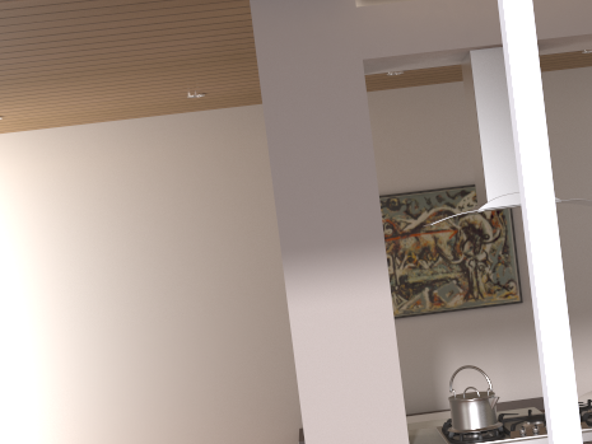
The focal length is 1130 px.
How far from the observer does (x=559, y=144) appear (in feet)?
23.9

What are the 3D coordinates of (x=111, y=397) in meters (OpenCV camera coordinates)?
(-1.18, 1.13, 7.27)

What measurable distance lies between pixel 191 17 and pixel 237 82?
5.75ft

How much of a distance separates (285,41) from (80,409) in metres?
3.71

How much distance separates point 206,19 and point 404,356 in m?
3.29

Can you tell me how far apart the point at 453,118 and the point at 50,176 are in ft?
8.52

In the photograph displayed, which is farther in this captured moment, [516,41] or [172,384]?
[172,384]

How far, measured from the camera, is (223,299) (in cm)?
728

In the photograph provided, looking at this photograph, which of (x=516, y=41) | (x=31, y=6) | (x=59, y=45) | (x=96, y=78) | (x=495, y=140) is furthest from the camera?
(x=96, y=78)

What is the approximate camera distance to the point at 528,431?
14.1 ft

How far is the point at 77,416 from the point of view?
7270 millimetres

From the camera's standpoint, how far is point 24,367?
7.28m

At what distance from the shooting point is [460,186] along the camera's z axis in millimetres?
7263

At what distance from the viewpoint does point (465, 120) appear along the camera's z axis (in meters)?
7.30

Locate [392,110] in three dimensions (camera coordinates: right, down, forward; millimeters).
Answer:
(625, -718, 7301)

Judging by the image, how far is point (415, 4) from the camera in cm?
437

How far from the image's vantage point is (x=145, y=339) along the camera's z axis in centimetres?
728

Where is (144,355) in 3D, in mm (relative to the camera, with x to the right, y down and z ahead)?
(-968, 859, 7277)

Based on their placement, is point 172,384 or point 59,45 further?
point 172,384

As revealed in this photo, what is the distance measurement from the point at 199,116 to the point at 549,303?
648 centimetres

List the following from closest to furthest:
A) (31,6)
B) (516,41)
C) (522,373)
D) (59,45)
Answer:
(516,41)
(31,6)
(59,45)
(522,373)

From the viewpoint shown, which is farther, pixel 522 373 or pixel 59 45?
pixel 522 373

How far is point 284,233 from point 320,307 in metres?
0.31
